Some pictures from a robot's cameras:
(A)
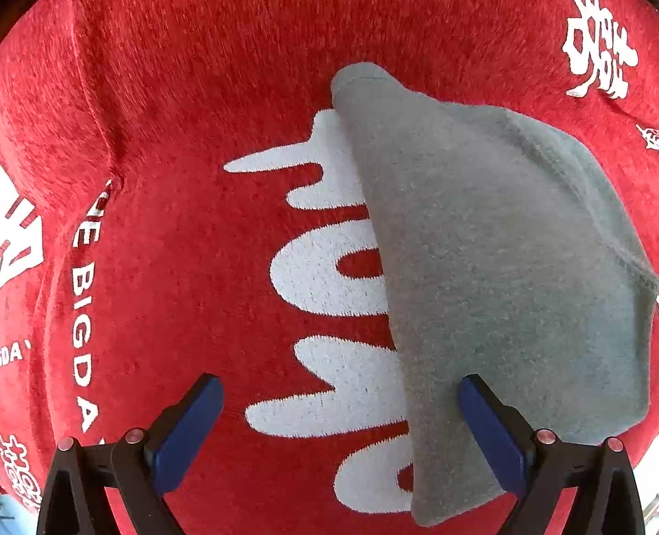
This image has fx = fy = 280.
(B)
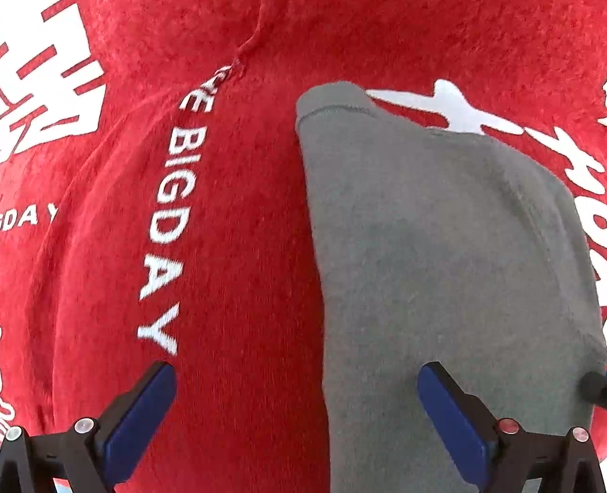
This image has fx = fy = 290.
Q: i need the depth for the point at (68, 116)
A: 279 mm
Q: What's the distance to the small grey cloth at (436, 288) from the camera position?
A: 131 mm
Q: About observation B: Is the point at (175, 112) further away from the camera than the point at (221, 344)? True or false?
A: true
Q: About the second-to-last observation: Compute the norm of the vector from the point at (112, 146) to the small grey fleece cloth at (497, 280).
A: 312 mm
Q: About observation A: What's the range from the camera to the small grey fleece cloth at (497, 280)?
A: 126 mm
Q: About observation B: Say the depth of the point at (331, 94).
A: 182 mm
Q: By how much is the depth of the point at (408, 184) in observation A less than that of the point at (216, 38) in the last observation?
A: 85 mm
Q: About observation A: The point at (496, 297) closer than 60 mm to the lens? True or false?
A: false
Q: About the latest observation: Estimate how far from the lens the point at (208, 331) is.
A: 178 mm
